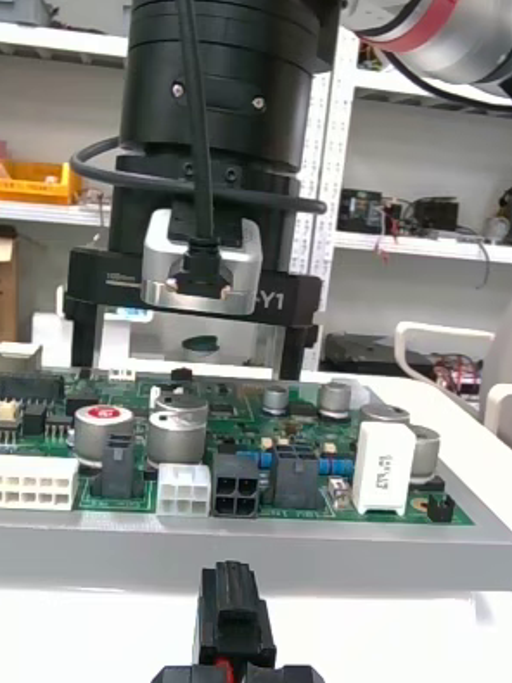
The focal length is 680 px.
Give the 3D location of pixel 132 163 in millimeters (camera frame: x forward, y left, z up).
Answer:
(299, 54, 77)

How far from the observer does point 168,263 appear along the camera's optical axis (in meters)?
0.231

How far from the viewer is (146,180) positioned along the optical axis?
0.280m

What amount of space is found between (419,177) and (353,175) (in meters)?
0.276

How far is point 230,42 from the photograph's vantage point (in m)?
0.286

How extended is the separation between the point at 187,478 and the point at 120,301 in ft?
0.437

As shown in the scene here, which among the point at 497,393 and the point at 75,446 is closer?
the point at 75,446

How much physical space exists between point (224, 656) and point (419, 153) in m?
2.904

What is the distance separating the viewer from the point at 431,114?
2.779 m

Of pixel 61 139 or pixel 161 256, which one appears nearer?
pixel 161 256

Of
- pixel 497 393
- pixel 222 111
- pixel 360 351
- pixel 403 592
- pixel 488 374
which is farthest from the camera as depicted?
pixel 360 351

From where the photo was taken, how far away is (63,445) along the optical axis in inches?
9.01

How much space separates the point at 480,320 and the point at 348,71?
117.1cm

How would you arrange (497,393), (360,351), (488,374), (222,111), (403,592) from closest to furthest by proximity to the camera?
(403,592) → (222,111) → (497,393) → (488,374) → (360,351)

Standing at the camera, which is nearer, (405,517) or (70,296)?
(405,517)

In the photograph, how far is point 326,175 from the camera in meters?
2.390

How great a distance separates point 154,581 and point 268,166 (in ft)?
0.638

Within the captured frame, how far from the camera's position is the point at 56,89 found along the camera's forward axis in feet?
8.521

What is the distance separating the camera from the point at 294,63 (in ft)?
0.991

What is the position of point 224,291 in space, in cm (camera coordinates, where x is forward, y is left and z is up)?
(22.3, 1.0, 1.6)

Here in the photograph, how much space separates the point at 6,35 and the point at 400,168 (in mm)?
1540

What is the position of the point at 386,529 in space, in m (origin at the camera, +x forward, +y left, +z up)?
(0.185, -0.036, -0.052)

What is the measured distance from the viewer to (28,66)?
257.1cm
